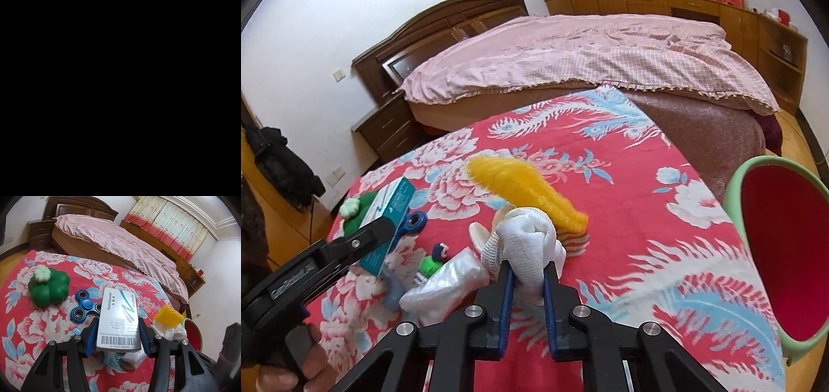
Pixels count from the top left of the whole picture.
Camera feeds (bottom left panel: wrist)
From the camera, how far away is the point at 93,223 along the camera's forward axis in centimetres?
106.7

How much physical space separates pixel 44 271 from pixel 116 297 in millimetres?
145

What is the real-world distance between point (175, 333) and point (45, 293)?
25.4 cm

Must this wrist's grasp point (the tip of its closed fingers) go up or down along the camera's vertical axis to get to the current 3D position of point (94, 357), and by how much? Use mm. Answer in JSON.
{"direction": "down", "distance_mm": 61}

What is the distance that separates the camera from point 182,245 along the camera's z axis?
2.211m

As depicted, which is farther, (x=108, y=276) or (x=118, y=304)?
(x=108, y=276)

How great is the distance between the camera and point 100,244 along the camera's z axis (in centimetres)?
70.0

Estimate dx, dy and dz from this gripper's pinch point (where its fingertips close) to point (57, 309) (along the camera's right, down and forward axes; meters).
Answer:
(-0.111, -0.010, 0.008)

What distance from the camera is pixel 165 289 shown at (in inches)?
25.53

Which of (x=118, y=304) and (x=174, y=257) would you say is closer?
(x=118, y=304)

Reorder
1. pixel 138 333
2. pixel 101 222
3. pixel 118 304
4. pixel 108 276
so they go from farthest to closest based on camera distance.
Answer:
pixel 101 222 → pixel 108 276 → pixel 118 304 → pixel 138 333

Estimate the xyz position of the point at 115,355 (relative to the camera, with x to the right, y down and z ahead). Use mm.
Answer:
(-7, 101, 133)

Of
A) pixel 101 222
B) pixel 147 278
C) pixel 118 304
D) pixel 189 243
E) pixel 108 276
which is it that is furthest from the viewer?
pixel 189 243

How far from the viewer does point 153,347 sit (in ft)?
0.222

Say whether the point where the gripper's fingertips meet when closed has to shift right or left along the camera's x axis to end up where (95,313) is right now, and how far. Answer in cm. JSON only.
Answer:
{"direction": "left", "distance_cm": 4.6}

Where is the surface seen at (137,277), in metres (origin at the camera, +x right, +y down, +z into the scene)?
(0.070, -0.072, 0.348)

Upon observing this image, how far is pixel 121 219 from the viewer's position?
7.792 ft

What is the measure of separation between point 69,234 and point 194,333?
4.579ft

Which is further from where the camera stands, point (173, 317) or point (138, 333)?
point (173, 317)

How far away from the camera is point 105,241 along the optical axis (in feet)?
2.396

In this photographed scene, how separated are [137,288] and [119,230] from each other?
174.6 centimetres

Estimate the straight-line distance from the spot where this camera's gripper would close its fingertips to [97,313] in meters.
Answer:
0.057

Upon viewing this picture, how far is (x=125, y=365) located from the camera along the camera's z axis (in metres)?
0.127

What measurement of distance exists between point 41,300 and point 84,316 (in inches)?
3.27

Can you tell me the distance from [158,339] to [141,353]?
0.072 metres

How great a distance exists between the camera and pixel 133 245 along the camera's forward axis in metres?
1.025

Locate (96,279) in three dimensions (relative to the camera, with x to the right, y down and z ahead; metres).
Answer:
(-0.061, -0.043, 0.237)
